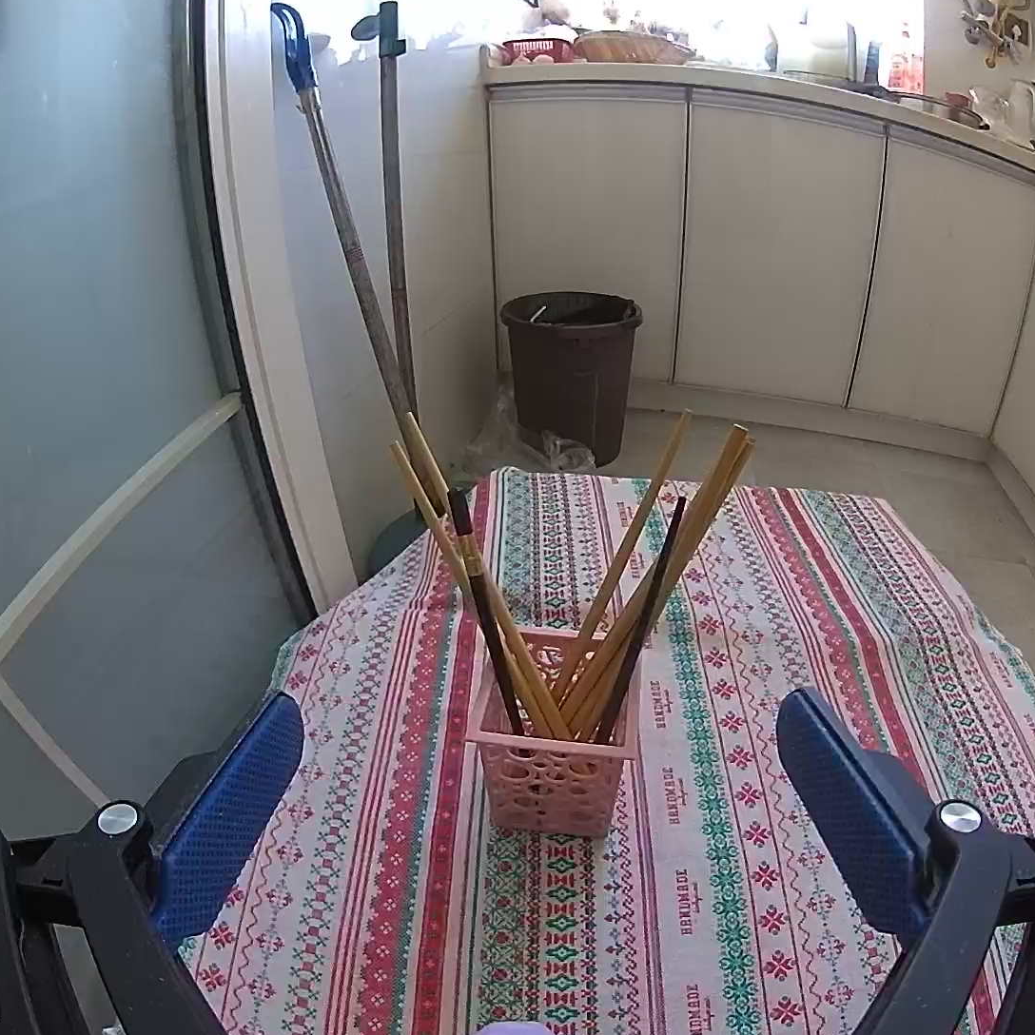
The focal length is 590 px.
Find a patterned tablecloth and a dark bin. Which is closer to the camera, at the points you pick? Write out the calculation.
Patterned tablecloth: pixel (734, 770), depth ~ 34.3 cm
Dark bin: pixel (570, 370), depth ~ 99.7 cm
Compare the depths: 34.3 < 99.7
Answer: patterned tablecloth
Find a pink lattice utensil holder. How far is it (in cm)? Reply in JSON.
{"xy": [551, 765], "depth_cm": 26.1}
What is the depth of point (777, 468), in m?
1.144
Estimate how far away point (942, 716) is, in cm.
35.5
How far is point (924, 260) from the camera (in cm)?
93.2
